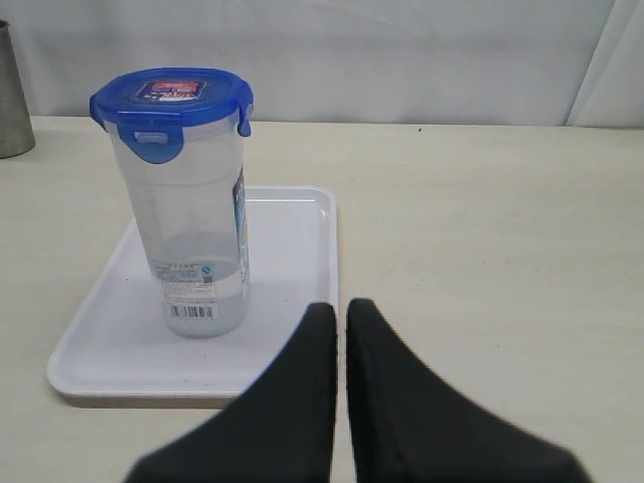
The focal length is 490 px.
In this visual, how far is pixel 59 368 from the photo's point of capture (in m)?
0.33

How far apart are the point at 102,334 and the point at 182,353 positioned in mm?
64

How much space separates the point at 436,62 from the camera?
2.150ft

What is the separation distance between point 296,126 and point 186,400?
1.482 feet

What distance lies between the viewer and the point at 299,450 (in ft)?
0.19

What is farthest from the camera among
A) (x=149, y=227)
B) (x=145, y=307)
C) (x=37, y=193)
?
(x=37, y=193)

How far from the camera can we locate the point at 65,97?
700 mm

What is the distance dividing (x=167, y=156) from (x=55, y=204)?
30.4 centimetres

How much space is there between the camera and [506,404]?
0.32 metres

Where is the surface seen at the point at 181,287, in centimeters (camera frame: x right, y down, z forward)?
(-9.2, 4.4, 32.9)

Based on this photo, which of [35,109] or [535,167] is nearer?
[535,167]

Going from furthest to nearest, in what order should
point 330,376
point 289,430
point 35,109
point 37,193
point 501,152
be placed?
1. point 35,109
2. point 501,152
3. point 37,193
4. point 330,376
5. point 289,430

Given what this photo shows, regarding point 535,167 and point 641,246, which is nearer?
point 641,246

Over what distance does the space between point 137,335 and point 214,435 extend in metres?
0.32

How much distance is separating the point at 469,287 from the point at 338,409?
15.9 centimetres

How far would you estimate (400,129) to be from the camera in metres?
0.68

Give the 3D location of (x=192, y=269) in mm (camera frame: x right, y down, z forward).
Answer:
(-83, 31, 321)

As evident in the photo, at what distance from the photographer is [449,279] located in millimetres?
417

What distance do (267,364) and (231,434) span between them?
285mm

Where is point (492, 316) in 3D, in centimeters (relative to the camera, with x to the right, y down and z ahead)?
(13.1, 7.3, 38.1)

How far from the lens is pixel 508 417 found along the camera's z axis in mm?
308

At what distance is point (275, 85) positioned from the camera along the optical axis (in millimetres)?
678

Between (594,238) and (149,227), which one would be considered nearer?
(149,227)
